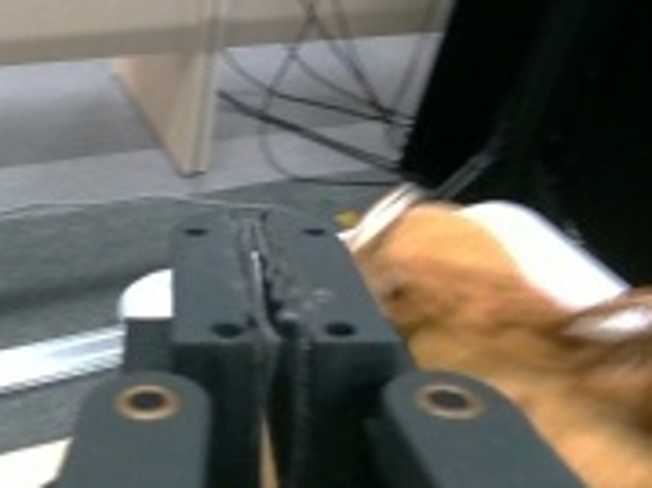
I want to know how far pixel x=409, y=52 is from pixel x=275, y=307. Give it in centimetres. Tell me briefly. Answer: The real-world distance between pixel x=409, y=52 and pixel x=275, y=307 is approximately 217.2 centimetres.
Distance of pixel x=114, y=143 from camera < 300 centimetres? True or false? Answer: true
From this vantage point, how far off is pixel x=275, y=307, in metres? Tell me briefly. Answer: Pixel x=275, y=307 sits 0.094 metres from the camera.
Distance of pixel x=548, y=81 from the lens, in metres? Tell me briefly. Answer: From the viewpoint of this photo, pixel x=548, y=81 is 1.509 metres away.
